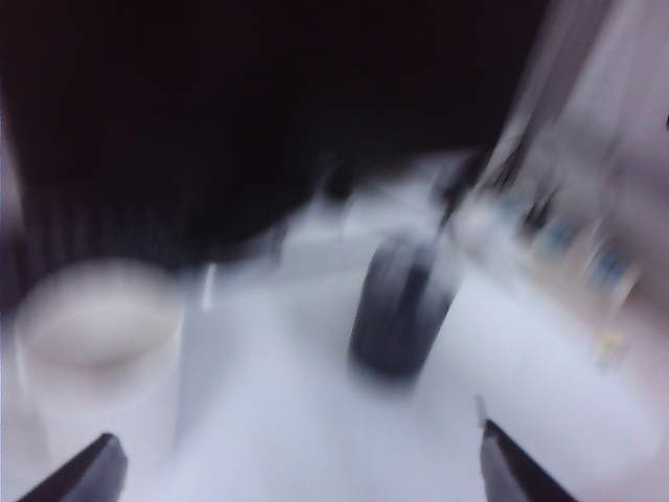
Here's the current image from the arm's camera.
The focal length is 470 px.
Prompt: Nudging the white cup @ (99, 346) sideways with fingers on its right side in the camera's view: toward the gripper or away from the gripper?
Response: Away from the gripper.

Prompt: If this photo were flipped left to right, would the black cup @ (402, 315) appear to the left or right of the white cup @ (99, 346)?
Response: Left.

